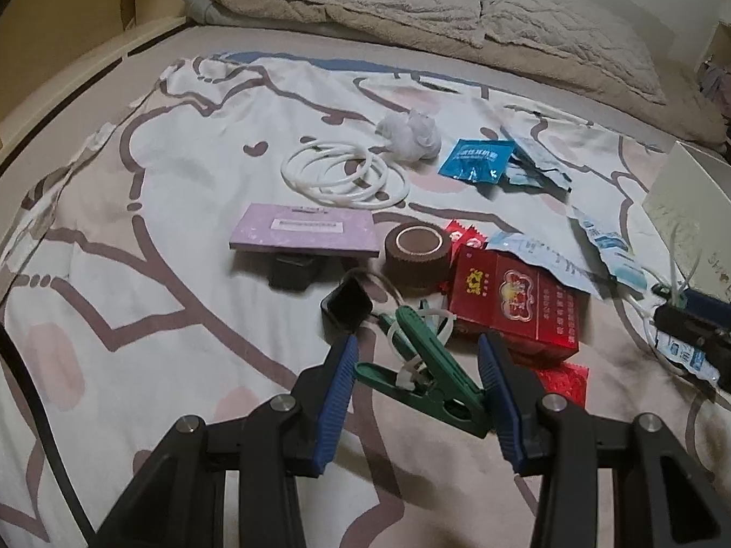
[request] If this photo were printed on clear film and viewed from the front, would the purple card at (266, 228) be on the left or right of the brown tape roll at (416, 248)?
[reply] left
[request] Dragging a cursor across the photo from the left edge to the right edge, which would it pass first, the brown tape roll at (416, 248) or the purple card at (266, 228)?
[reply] the purple card
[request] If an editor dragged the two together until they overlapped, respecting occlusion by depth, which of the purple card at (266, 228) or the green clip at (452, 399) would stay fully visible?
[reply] the green clip
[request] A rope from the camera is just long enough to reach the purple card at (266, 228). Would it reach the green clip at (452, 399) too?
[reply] yes
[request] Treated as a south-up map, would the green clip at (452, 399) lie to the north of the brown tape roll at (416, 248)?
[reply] yes
